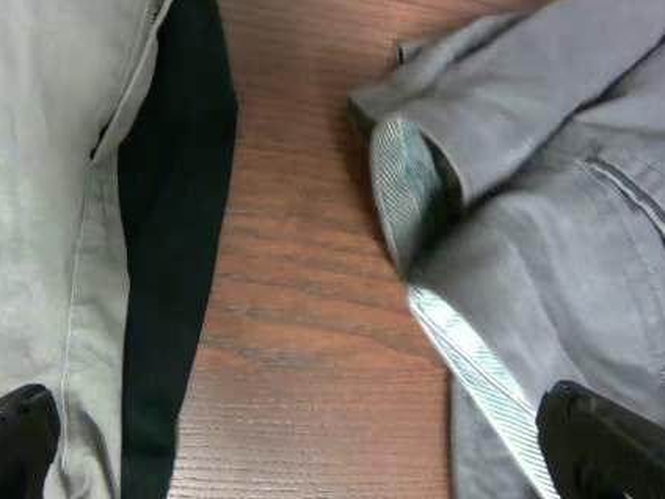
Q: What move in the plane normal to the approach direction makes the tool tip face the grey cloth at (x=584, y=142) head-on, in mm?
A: The offset is 127 mm to the right and 8 mm up.
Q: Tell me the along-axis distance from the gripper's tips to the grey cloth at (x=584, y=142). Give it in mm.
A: That'd be 149 mm.
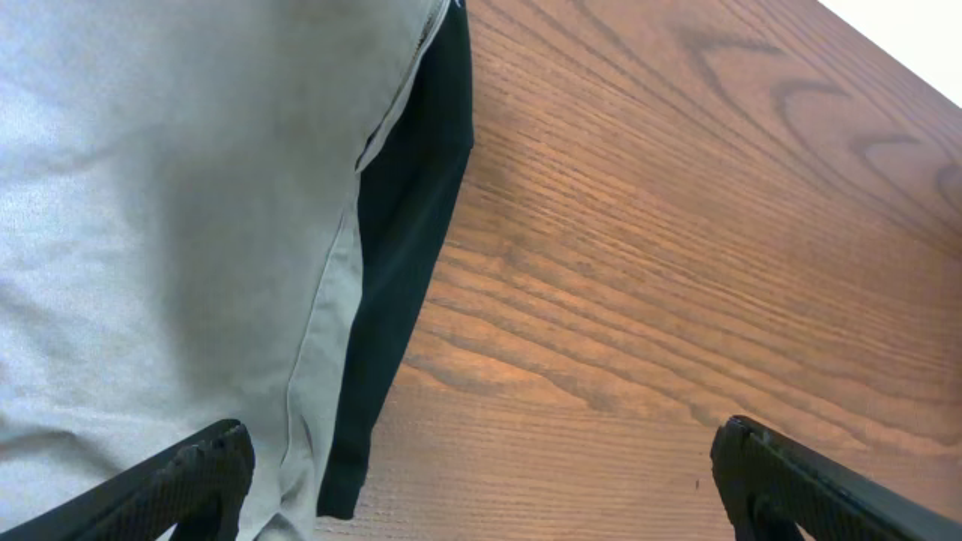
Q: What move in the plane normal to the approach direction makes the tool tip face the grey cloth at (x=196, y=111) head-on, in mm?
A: The offset is 106 mm to the left and 47 mm up.
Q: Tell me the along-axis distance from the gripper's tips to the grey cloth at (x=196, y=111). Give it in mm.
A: That'd be 114 mm.
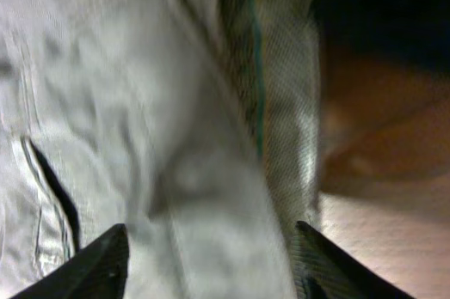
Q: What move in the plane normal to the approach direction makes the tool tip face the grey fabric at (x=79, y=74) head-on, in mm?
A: The offset is 67 mm to the left and 44 mm up.
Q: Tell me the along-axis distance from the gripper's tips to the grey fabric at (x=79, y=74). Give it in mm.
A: That'd be 73 mm.
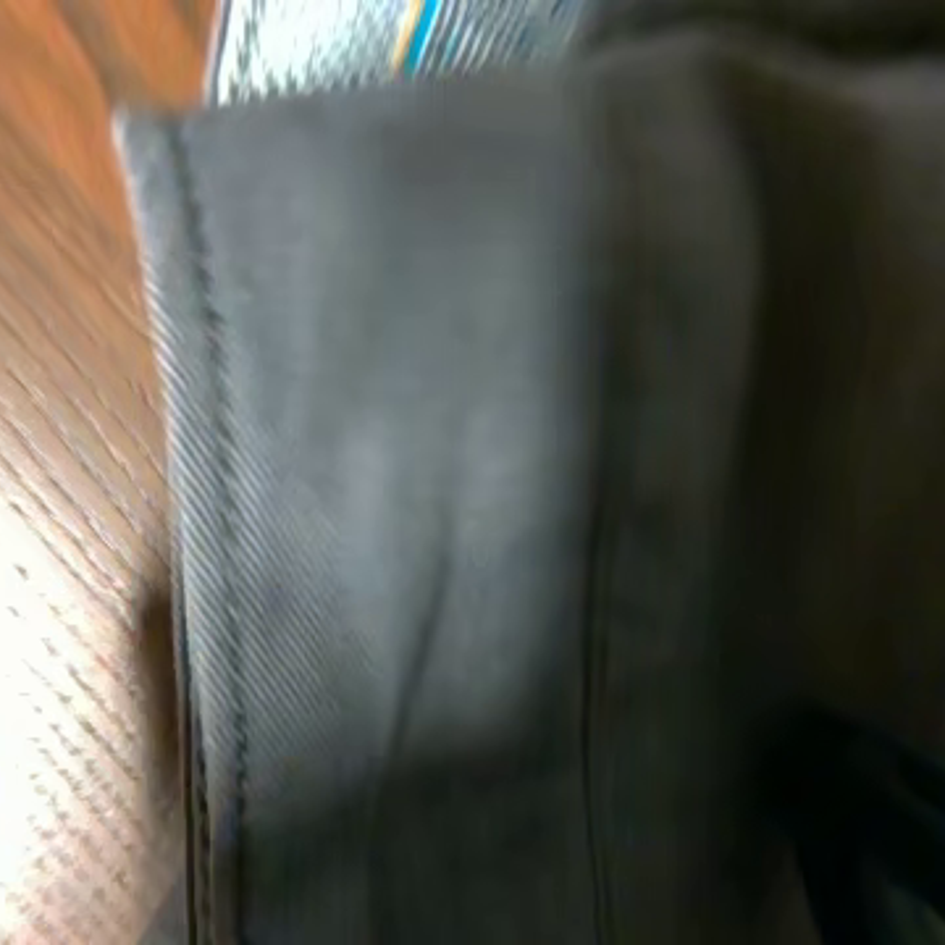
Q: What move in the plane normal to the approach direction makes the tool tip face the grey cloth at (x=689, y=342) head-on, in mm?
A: The offset is 38 mm to the right and 42 mm up.
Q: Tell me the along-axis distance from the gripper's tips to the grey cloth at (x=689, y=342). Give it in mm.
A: That'd be 30 mm.
